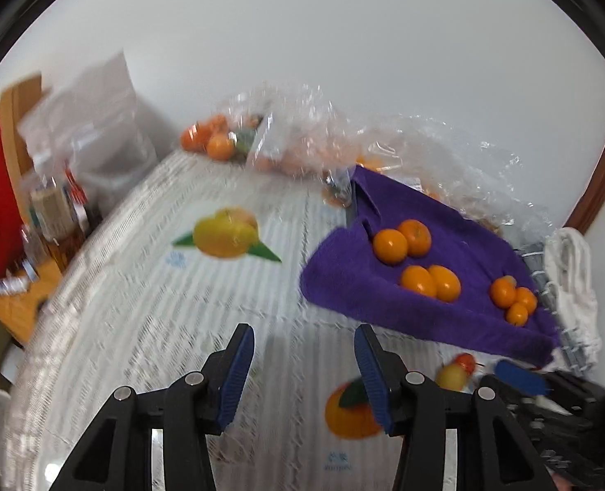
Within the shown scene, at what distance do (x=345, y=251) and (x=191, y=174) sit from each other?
19.6 centimetres

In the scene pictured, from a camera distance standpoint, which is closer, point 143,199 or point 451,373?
point 451,373

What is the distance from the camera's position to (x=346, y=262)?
0.539 ft

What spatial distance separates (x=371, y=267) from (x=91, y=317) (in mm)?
191

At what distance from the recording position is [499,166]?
0.32 meters

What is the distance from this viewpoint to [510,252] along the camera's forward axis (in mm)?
328

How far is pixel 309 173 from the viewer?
28.7 centimetres

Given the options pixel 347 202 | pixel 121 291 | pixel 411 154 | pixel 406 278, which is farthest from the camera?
pixel 411 154

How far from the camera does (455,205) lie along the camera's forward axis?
332mm

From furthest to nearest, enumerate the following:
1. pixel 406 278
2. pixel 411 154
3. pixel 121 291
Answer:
pixel 411 154 > pixel 406 278 > pixel 121 291

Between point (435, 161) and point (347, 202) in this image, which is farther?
point (435, 161)

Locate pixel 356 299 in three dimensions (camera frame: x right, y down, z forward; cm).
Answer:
(3.7, 3.7, 16.8)

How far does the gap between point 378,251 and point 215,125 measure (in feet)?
0.84

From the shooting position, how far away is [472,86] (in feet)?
0.99

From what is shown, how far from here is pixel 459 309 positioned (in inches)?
6.56

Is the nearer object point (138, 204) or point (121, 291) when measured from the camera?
point (121, 291)

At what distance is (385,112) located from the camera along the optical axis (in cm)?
35.7

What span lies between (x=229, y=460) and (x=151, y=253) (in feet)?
0.49

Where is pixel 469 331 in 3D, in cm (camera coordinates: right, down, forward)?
(14.4, 7.0, 17.4)

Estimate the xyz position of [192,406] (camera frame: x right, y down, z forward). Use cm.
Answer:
(-3.2, 4.6, 5.7)

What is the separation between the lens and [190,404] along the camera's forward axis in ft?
0.19

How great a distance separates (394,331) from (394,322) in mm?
12

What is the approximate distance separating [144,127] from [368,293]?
0.49 m
